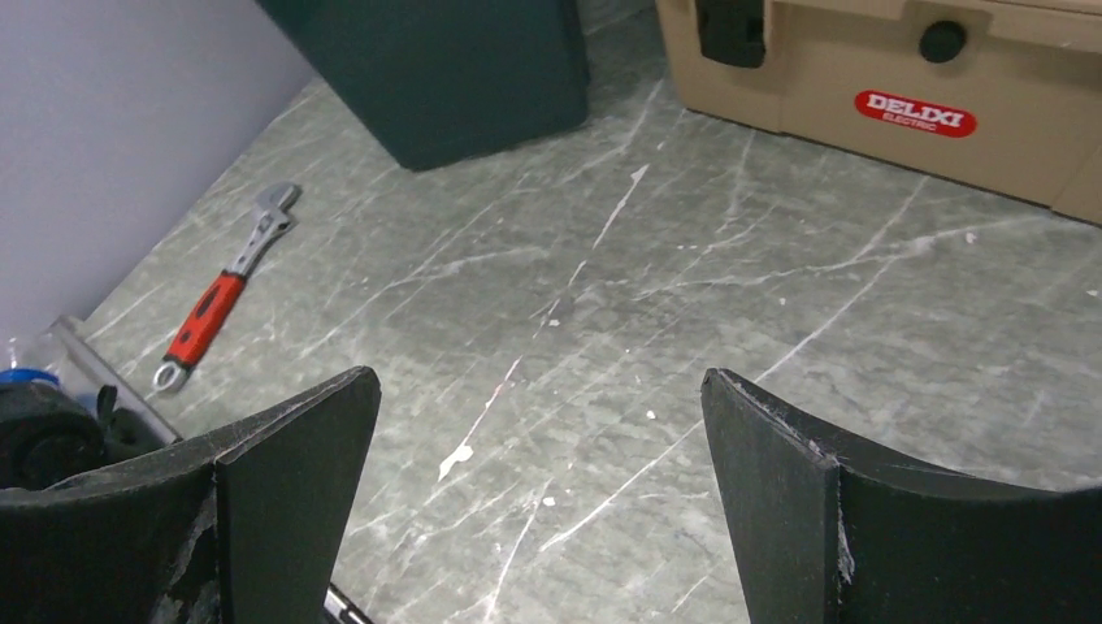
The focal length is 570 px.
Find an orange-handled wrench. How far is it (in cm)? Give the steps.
Position in the image: (208, 315)
Edges: (169, 390), (291, 183)
Size in the image = sqrt((291 - 169)^2 + (390 - 183)^2) = 240 px
Real size: about 24.9 cm
Distance from the camera = focal length * real size / size in the image = 570 * 24.9 / 240 = 59.1 cm
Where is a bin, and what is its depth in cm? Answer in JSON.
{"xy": [456, 74], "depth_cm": 48.7}
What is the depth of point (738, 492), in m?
0.120
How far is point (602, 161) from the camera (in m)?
0.536
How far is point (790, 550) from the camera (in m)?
0.093
